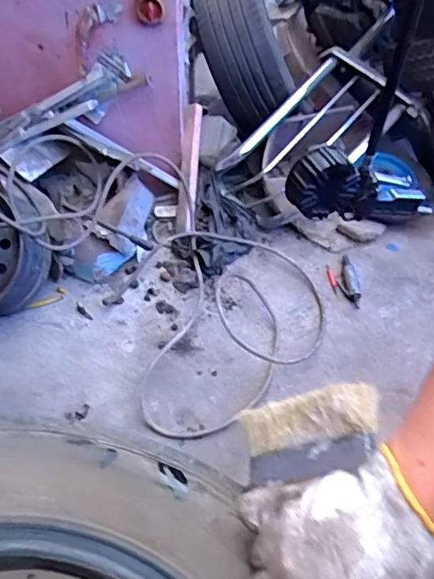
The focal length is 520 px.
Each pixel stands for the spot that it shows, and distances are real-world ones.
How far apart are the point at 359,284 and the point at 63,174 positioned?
42.15 inches

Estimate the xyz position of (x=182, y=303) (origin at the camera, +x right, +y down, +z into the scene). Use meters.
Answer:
(-0.116, 0.051, 1.695)

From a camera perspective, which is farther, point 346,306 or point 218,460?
point 346,306

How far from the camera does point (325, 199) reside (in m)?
0.60

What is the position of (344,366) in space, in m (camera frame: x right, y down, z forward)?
(0.387, 0.241, 1.602)

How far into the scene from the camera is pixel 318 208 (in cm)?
60.8

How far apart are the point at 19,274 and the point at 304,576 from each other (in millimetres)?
1402

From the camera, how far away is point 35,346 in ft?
5.13

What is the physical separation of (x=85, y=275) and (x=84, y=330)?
201 mm

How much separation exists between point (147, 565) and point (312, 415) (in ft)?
0.55

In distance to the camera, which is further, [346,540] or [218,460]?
[218,460]

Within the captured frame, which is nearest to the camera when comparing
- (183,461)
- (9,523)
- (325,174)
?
(9,523)

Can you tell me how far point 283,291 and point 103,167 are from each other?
27.95 inches

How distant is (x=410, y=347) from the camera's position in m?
1.62

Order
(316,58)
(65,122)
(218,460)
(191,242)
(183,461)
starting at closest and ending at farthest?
(183,461)
(218,460)
(65,122)
(191,242)
(316,58)

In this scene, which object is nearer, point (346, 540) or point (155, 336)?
point (346, 540)

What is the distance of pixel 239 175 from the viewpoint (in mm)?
1897

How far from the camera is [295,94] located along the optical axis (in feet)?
5.95

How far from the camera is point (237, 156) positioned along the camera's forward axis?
1.77 m

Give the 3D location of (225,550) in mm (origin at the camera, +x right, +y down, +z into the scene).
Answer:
(6, 193, 374)

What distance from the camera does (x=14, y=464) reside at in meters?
0.38

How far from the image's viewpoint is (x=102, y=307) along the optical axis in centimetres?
166.4

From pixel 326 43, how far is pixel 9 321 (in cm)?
154.1
